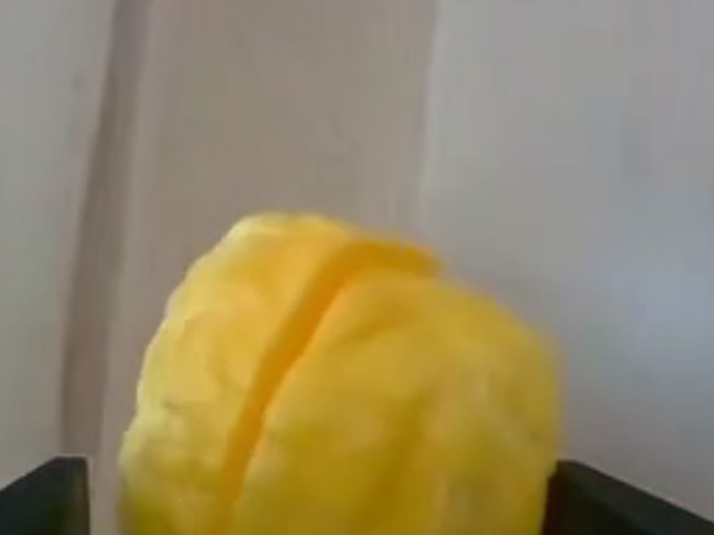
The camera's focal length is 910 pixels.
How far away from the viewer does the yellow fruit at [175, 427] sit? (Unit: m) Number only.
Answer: 0.095
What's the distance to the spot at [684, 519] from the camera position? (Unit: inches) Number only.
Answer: 3.6
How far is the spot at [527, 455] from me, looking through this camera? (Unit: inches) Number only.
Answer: 4.0
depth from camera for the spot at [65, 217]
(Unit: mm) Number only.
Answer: 138
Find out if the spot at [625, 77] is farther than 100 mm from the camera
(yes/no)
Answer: yes
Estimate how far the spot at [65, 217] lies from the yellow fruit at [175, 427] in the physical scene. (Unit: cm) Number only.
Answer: 5.6
